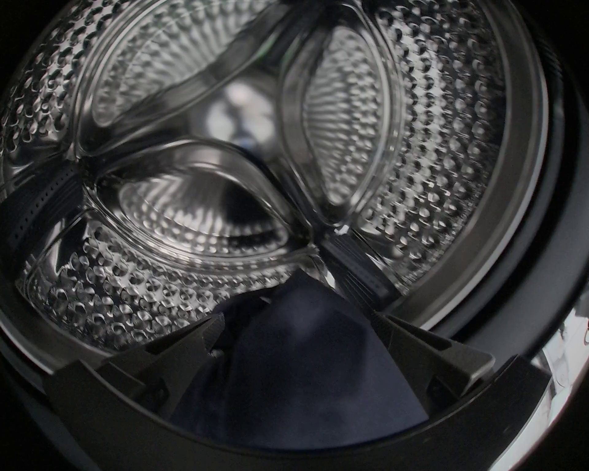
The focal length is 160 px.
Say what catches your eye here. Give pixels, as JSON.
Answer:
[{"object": "drum", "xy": [184, 214]}]

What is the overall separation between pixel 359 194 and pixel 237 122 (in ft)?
0.77

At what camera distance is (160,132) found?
126mm

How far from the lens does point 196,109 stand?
0.406 feet

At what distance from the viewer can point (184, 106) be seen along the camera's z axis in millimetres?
117

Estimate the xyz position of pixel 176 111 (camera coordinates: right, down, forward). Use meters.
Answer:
(-0.124, -0.131, 0.117)

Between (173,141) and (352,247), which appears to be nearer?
(173,141)

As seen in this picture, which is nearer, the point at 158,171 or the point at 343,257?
the point at 158,171

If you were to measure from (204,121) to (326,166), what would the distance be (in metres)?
0.17

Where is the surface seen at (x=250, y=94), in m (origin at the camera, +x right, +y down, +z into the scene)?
(-0.045, -0.147, 0.130)

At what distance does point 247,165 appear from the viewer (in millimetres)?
184

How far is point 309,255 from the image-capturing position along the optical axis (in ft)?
1.00

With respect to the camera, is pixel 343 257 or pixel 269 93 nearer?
pixel 269 93

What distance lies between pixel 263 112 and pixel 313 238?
8.60 inches

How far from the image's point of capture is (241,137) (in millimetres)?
158

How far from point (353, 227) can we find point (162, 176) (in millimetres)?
318

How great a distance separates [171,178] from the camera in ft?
0.54

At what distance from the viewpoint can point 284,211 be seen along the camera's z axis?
247 millimetres
